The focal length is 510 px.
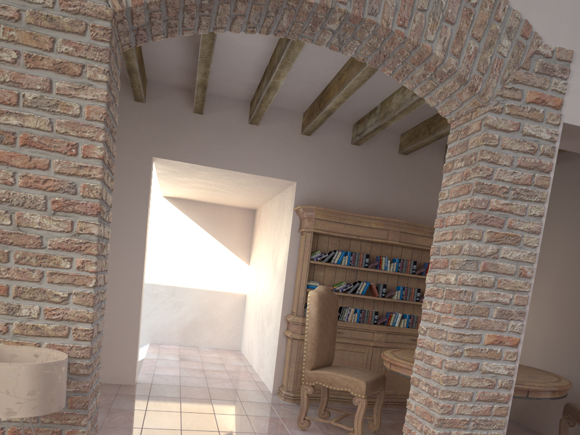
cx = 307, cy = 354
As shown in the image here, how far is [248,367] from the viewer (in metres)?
6.98

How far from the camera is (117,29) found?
88.2 inches

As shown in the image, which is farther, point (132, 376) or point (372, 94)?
point (132, 376)

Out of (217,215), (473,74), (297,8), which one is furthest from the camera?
(217,215)

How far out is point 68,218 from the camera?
86.3 inches

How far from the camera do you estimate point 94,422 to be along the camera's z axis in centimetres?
260

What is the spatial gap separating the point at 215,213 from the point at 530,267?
6035 millimetres

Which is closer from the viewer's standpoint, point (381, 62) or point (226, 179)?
point (381, 62)

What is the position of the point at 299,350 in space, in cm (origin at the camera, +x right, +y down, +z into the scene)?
(-8, -4, 524)

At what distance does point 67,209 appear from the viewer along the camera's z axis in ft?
7.15

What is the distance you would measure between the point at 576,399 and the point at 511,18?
352 centimetres

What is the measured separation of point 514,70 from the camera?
2.56 m

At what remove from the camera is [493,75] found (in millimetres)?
2533

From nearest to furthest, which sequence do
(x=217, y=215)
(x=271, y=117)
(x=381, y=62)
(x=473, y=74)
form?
(x=473, y=74) < (x=381, y=62) < (x=271, y=117) < (x=217, y=215)

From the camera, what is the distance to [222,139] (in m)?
5.02

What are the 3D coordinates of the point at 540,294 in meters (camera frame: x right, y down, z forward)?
(2.49, -0.65, 5.49)

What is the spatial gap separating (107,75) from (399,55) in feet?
4.59

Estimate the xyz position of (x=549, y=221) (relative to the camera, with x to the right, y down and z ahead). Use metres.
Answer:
(2.57, -1.42, 5.45)

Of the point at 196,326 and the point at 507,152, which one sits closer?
the point at 507,152

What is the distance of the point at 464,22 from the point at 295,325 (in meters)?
3.18

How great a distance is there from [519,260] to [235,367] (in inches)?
184

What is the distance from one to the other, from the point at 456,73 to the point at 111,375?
4085mm

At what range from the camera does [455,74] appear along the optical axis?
2.53 m
